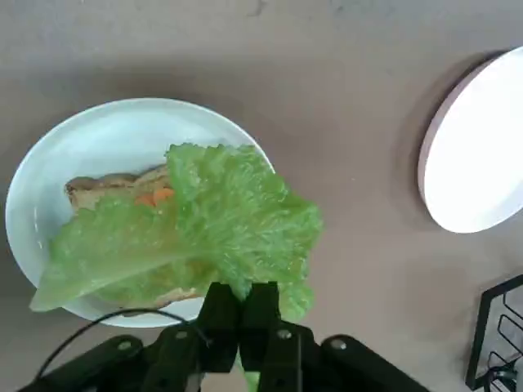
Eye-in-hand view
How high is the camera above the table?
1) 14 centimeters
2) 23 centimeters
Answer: 2
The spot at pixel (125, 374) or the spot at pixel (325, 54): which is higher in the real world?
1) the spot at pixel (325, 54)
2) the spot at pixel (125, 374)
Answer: 2
